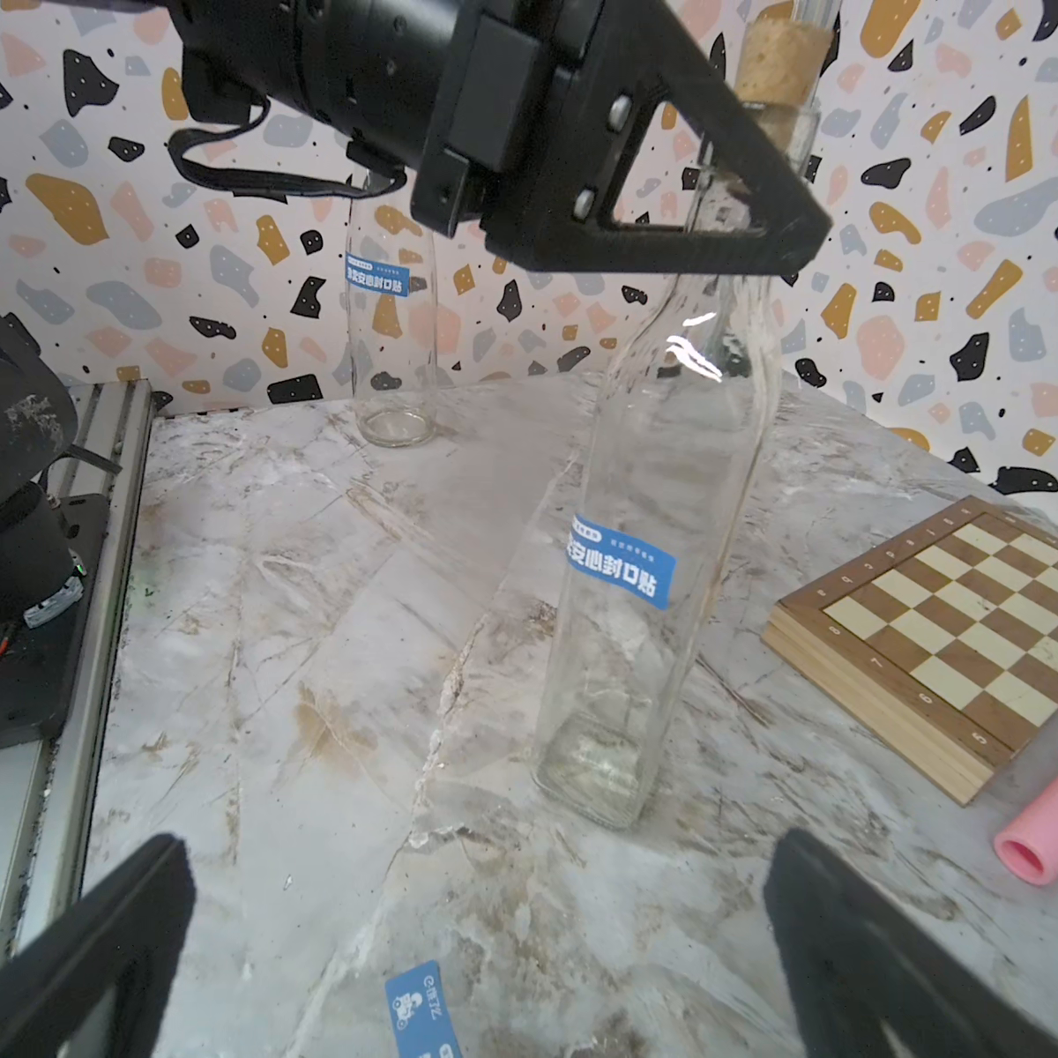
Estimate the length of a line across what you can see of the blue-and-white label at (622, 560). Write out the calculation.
Actual span ≈ 3.9 cm
Endpoints: (571, 535), (670, 584)
Span in pixels = √((670 − 571)² + (584 − 535)²) = 110 px
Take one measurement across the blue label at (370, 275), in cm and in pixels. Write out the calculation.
Actual span ≈ 5.1 cm
Endpoints: (346, 270), (409, 284)
Span in pixels = √((409 − 346)² + (284 − 270)²) = 65 px
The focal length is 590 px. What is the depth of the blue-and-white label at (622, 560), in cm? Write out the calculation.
Distance = focal length × actual span ÷ span in pixels = 590 × 3.9 ÷ 110 = 20.9 cm
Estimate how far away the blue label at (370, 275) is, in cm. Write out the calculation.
Distance = focal length × actual span ÷ span in pixels = 590 × 5.1 ÷ 65 = 46.3 cm
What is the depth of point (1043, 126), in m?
0.49
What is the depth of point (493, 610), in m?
0.38
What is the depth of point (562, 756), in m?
0.28
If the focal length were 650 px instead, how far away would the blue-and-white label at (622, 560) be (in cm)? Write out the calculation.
Distance = focal length × actual span ÷ span in pixels = 650 × 3.9 ÷ 110 = 23.0 cm
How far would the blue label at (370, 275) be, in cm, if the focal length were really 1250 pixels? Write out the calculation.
Distance = focal length × actual span ÷ span in pixels = 1250 × 5.1 ÷ 65 = 98.1 cm
